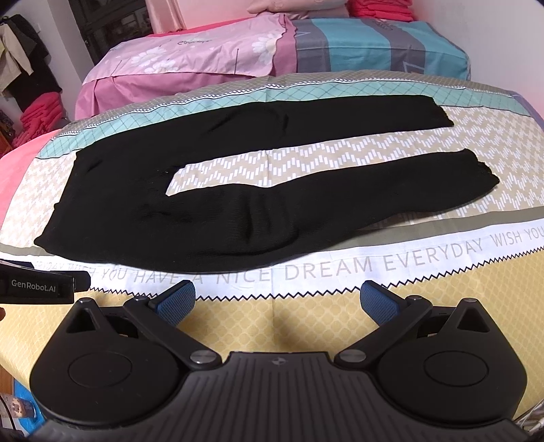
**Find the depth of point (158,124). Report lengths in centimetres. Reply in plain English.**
I'd estimate 48.1 cm.

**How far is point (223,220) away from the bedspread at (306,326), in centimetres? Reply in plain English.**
Around 15.9 cm.

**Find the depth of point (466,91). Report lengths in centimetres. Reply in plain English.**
About 44.0 cm from the camera.

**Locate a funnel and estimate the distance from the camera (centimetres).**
I don't see the funnel anywhere in the frame.

